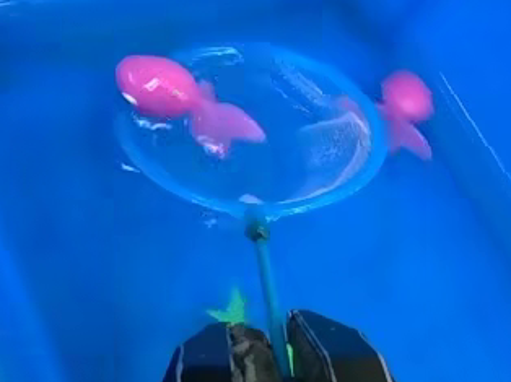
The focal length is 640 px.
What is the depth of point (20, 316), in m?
0.100
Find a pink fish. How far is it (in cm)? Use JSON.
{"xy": [157, 88], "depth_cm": 17.6}
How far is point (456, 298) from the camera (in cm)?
20.5
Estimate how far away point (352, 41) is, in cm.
24.3
